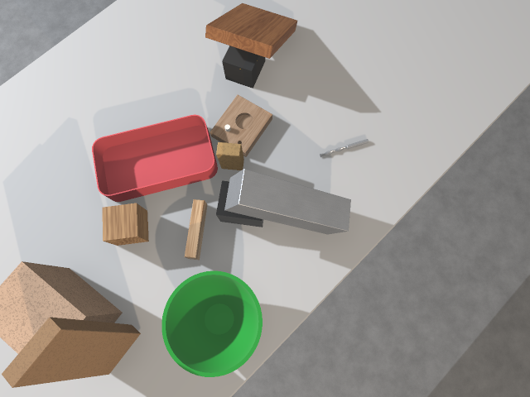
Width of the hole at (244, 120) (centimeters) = 2.6
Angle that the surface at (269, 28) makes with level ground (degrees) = 33
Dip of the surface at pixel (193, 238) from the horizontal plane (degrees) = 1
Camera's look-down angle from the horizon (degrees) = 75
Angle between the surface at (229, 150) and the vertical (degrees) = 90
